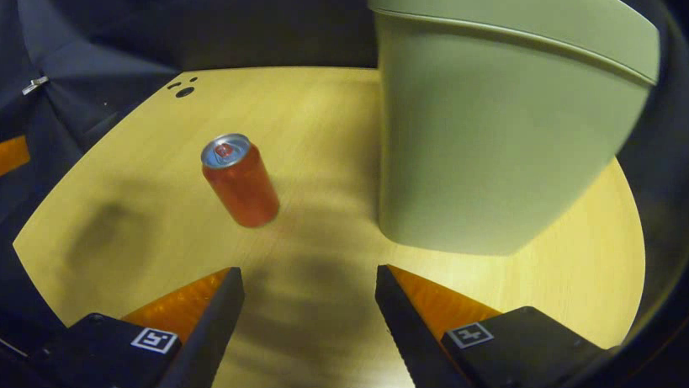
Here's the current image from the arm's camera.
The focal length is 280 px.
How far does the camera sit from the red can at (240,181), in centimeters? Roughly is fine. About 25 centimeters
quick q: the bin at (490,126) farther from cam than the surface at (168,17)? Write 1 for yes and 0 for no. 0
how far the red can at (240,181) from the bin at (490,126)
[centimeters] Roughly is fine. About 22 centimeters
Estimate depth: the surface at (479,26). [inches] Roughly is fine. About 4 inches
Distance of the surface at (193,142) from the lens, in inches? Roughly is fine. About 17 inches
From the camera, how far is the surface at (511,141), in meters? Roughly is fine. About 0.14 meters
